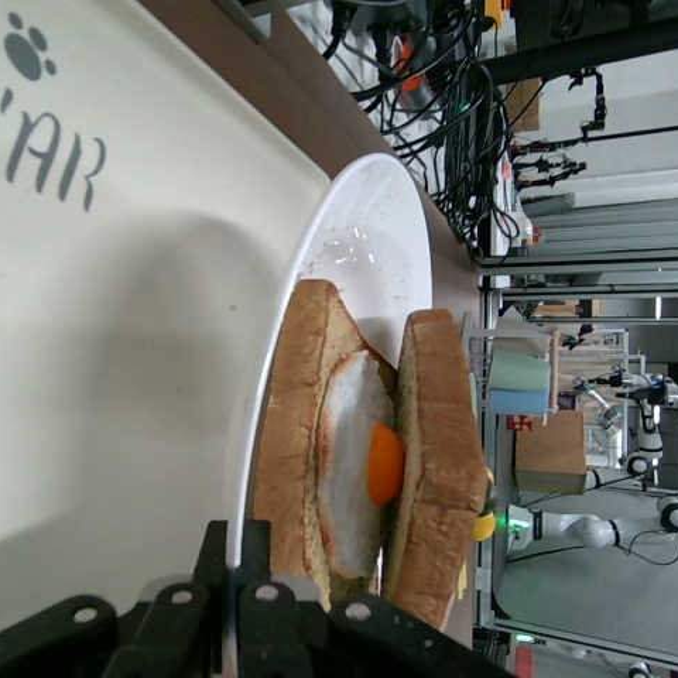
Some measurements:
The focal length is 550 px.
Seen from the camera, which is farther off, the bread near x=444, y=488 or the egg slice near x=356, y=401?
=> It would be the egg slice.
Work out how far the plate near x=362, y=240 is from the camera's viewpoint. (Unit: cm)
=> 24.8 cm, roughly.
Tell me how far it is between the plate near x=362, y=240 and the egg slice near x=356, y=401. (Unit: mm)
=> Close to 88 mm.
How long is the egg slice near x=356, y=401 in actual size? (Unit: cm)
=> It comes to about 7.7 cm.
